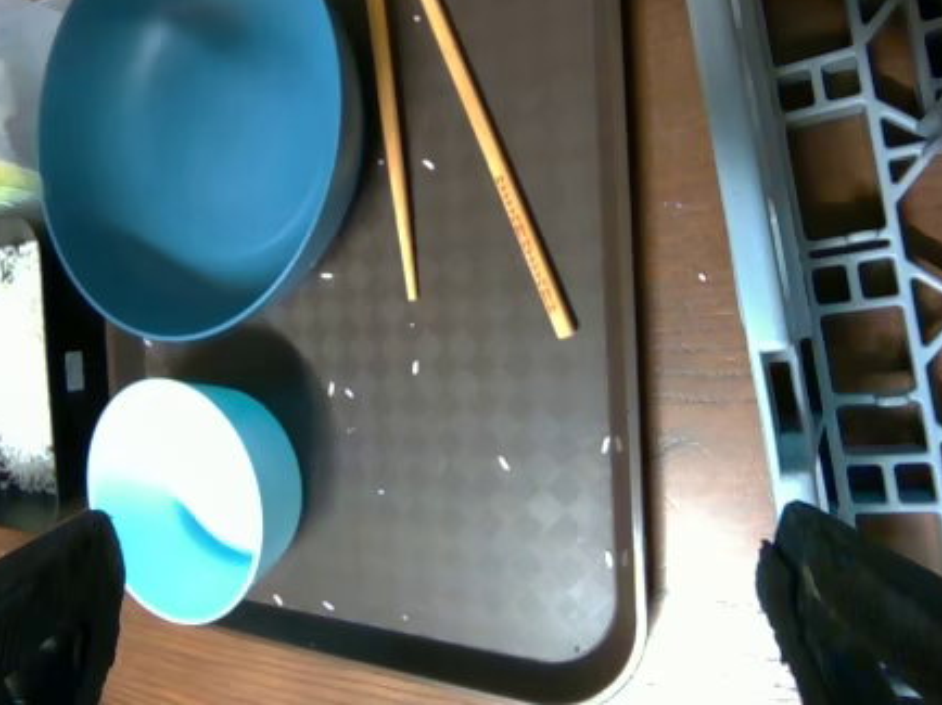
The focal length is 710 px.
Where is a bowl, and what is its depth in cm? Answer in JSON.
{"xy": [194, 484], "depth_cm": 39.1}
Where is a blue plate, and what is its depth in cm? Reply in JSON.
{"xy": [200, 122], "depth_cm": 37.6}
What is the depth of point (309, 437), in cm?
35.5
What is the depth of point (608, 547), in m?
0.285
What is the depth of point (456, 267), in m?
0.311
